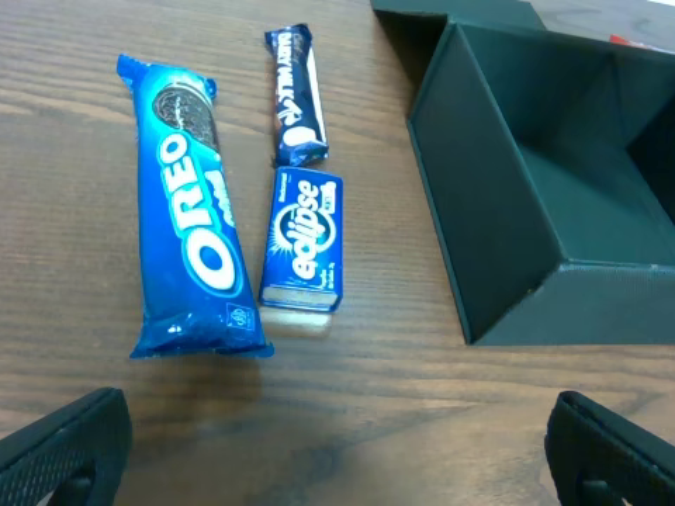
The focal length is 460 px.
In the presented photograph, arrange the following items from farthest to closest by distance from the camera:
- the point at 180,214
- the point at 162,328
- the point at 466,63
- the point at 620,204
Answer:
the point at 620,204
the point at 466,63
the point at 180,214
the point at 162,328

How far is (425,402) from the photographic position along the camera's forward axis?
0.716 ft

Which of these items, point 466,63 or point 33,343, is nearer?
point 33,343

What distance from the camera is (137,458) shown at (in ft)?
0.585

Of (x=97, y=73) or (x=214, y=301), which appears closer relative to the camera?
(x=214, y=301)

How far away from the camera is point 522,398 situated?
0.758ft

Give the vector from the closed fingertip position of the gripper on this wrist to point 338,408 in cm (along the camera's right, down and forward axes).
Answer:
(0.2, 3.7, 11.2)

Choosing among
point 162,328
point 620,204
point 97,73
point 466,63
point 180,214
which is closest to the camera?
point 162,328

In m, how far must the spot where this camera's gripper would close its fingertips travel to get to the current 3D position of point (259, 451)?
0.111

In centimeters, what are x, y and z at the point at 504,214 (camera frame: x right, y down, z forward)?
(8.0, -1.8, 21.8)

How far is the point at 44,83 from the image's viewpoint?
0.928 ft

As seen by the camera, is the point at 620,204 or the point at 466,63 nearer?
the point at 466,63

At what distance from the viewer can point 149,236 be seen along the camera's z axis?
0.200 metres

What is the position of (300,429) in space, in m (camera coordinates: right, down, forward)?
(-0.016, 0.077, 0.198)

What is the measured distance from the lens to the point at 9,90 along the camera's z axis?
27.3cm

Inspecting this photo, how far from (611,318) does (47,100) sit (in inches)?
13.43

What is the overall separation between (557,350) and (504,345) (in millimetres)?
34

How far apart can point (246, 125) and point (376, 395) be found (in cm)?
19.0

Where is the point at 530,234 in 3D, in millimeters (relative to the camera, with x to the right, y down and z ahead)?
(84, -8, 198)

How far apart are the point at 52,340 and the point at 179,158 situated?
0.099m

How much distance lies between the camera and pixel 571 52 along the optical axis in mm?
303

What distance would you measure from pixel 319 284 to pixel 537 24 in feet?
1.454

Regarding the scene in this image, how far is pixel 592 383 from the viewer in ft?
0.804

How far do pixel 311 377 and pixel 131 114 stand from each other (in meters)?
0.199

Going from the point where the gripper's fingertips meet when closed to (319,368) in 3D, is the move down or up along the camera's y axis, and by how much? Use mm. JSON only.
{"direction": "down", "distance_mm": 21}

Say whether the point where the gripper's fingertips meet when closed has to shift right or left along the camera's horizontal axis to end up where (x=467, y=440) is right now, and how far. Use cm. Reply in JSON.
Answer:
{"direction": "right", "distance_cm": 6.2}

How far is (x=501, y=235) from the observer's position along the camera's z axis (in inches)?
8.66
